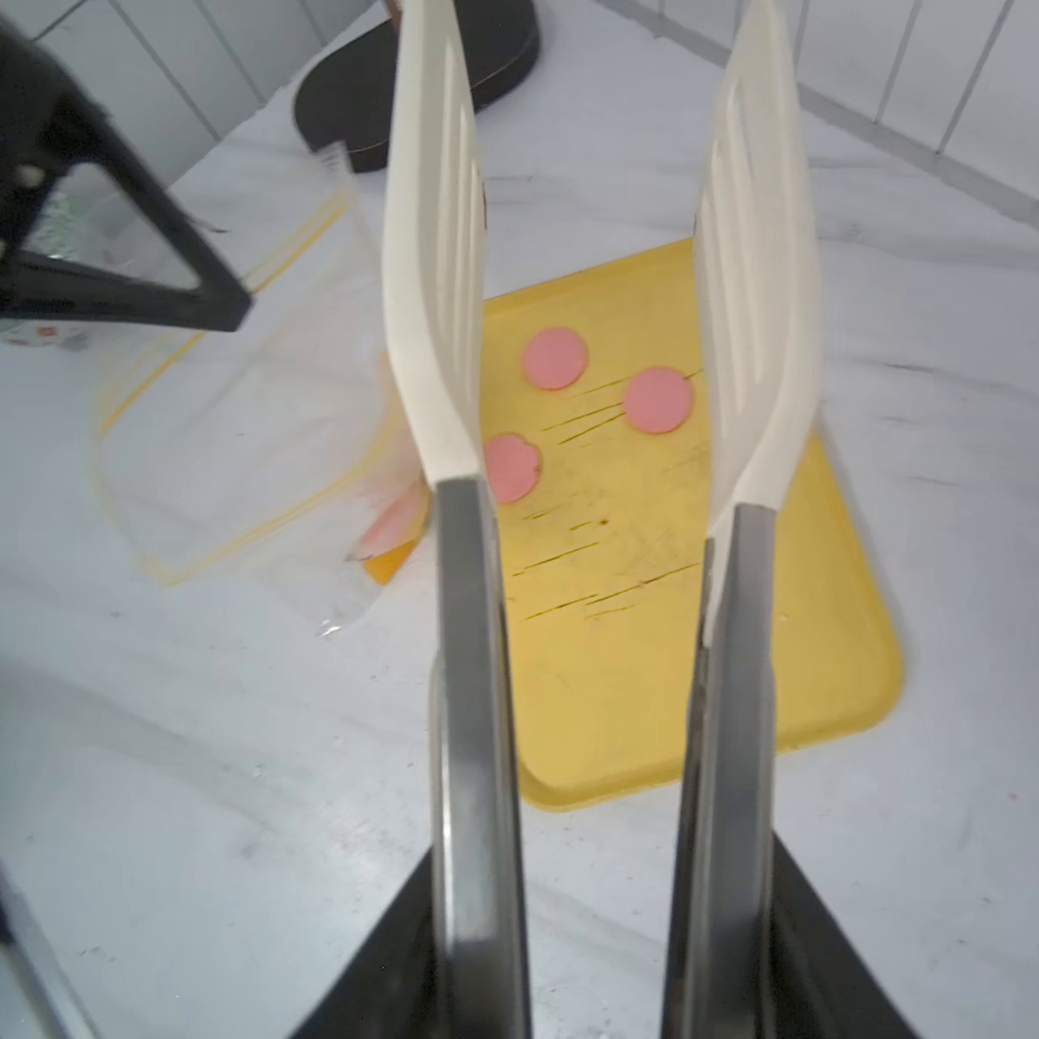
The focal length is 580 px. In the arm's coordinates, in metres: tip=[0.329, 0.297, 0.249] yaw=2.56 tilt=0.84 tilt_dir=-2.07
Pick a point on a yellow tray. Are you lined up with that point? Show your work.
Yellow tray: at (603, 535)
Where the gripper would land, going straight down: (645, 793)
Offset right in the image ≈ -0.024 m
Offset up in the image ≈ 0.131 m
Image right, in the arm's axes = (cos(yaw), sin(yaw)) = (cos(2.56), sin(2.56)) = (-0.836, 0.549)
Image up, in the arm's axes = (-sin(yaw), cos(yaw)) = (-0.549, -0.836)
Move = offset right × image right + offset up × image up = -0.024 × (-0.836, 0.549) + 0.131 × (-0.549, -0.836) = (-0.052, -0.123) m
New position = tip + move = (0.329, 0.297) + (-0.052, -0.123) = (0.277, 0.174) m
Distance to move = √((-0.052)² + (-0.123)²) = 0.134 m
Lined up (within 0.02 m)? 0.134 ≥ 0.02, so no
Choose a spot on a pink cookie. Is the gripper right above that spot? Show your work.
Pink cookie: at (660, 391)
Where the gripper would land, going straight down: (645, 793)
Offset right in the image ≈ 0.012 m
Offset up in the image ≈ 0.220 m
Image right, in the arm's axes = (cos(yaw), sin(yaw)) = (cos(2.56), sin(2.56)) = (-0.836, 0.549)
Image up, in the arm's axes = (-sin(yaw), cos(yaw)) = (-0.549, -0.836)
Move = offset right × image right + offset up × image up = 0.012 × (-0.836, 0.549) + 0.220 × (-0.549, -0.836) = (-0.131, -0.177) m
New position = tip + move = (0.329, 0.297) + (-0.131, -0.177) = (0.198, 0.120) m
Distance to move = √((-0.131)² + (-0.177)²) = 0.220 m
Lined up (within 0.02 m)? 0.220 ≥ 0.02, so no
